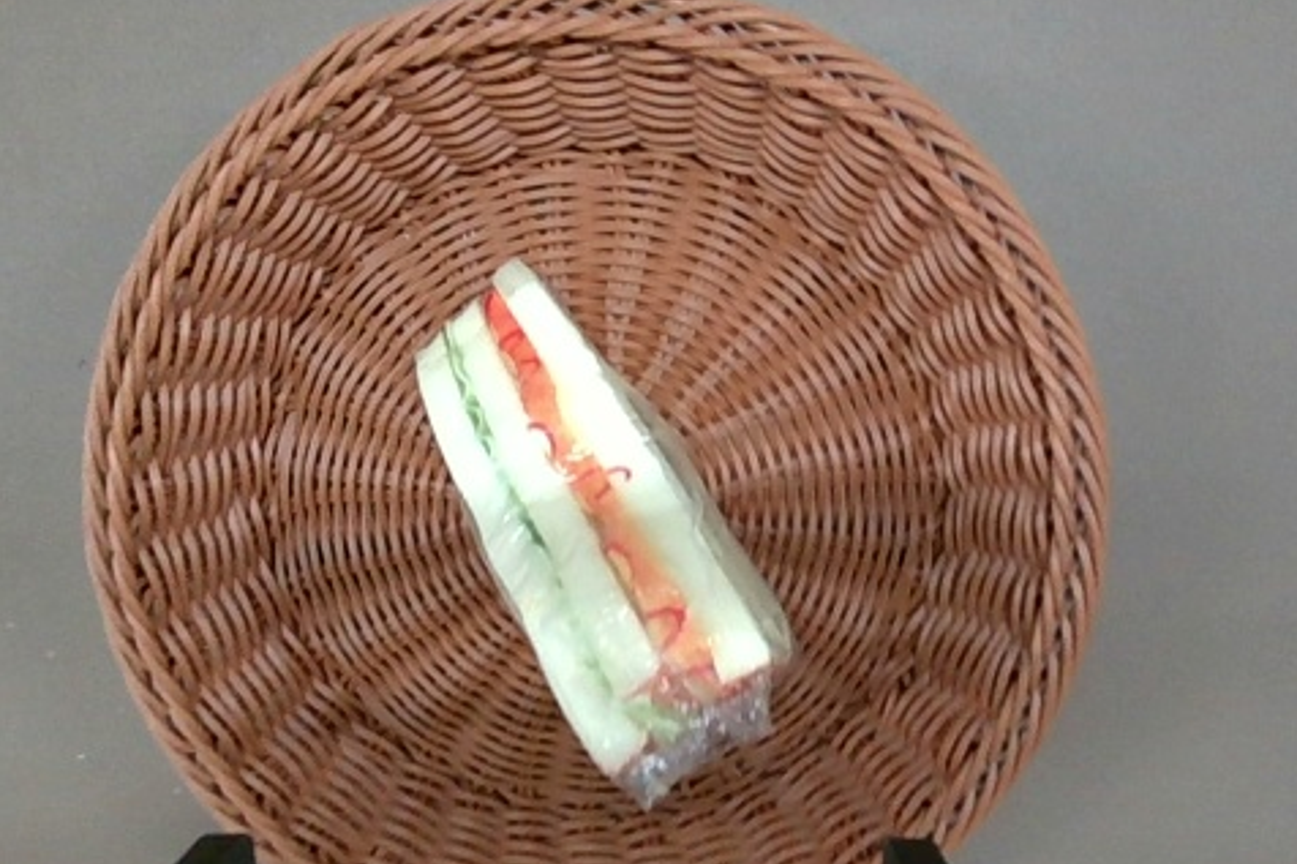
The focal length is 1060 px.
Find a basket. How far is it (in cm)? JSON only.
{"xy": [268, 393], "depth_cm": 33.6}
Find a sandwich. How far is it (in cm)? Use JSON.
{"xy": [589, 530], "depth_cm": 25.5}
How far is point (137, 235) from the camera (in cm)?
34.3
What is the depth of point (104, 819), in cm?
37.9
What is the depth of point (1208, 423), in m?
0.345
